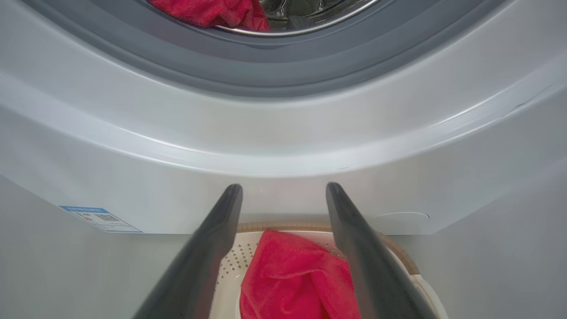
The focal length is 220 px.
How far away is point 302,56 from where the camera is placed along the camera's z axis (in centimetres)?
16.9

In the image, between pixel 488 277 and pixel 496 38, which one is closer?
pixel 496 38

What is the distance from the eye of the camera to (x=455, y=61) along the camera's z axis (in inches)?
5.31

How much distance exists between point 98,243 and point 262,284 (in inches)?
14.74

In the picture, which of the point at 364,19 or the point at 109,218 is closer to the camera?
the point at 364,19

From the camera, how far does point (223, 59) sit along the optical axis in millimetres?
179

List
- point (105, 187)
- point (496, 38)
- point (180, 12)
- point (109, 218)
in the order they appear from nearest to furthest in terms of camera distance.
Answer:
point (496, 38) → point (180, 12) → point (105, 187) → point (109, 218)

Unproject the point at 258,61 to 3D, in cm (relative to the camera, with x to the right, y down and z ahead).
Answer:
(-2.0, -7.5, 17.8)

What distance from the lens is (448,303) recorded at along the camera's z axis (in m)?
0.359

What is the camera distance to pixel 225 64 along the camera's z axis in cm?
17.8

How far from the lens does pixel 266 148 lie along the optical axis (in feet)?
0.694

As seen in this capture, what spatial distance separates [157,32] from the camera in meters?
0.169

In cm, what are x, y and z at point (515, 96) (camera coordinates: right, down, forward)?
(16.0, -3.8, 13.9)

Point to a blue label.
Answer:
[99,218]

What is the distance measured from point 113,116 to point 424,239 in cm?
52.8

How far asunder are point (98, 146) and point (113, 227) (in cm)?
27.7

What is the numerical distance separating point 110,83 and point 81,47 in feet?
0.085

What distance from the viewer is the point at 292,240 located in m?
0.266
